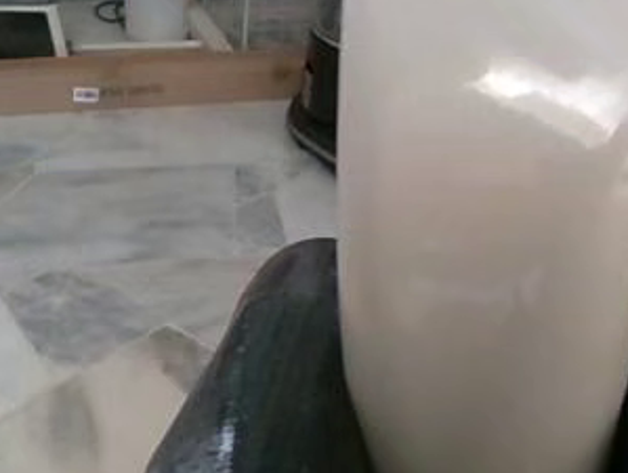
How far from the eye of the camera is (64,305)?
1246 millimetres

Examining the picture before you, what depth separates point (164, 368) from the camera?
3.796 feet

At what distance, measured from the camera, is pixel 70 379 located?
3.695 ft

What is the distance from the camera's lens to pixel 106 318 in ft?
4.045

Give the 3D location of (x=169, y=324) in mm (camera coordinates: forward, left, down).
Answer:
(1236, 208, 128)

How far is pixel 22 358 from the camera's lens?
45.36 inches

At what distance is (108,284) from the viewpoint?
1298 millimetres

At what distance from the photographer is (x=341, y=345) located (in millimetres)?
66

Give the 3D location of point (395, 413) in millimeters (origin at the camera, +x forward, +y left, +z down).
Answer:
(62, -6, 13)

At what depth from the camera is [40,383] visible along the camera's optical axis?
1114 mm

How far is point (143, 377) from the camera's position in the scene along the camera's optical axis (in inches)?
44.98
